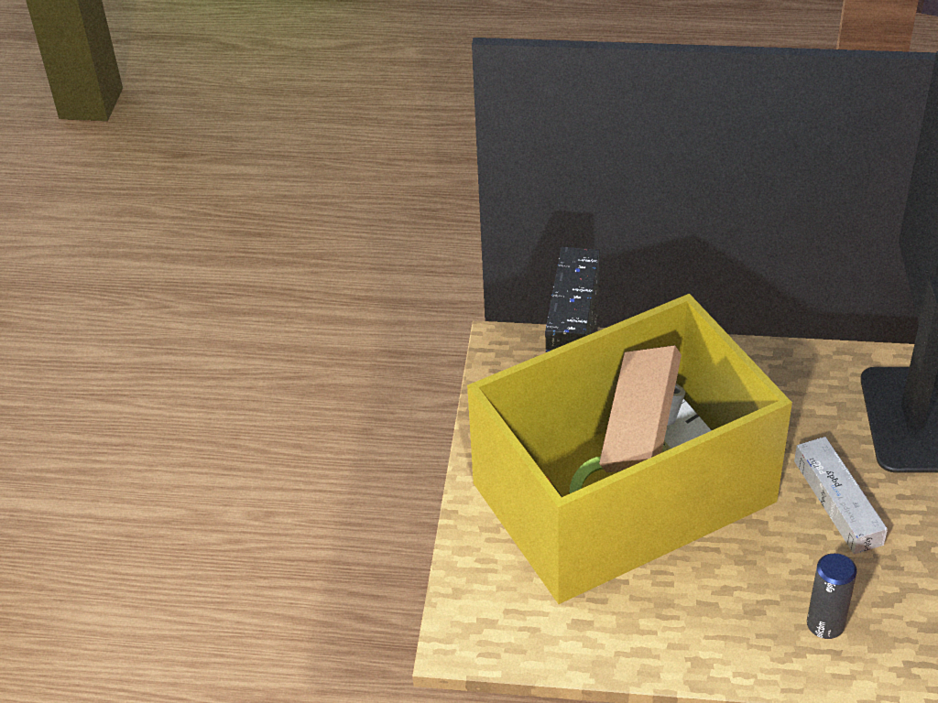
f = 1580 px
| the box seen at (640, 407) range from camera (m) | 2.27 |
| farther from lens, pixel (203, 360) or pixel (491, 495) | pixel (203, 360) |
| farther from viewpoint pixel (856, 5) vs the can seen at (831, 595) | pixel (856, 5) |
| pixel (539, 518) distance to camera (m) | 2.20 |
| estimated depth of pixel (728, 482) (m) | 2.28 |
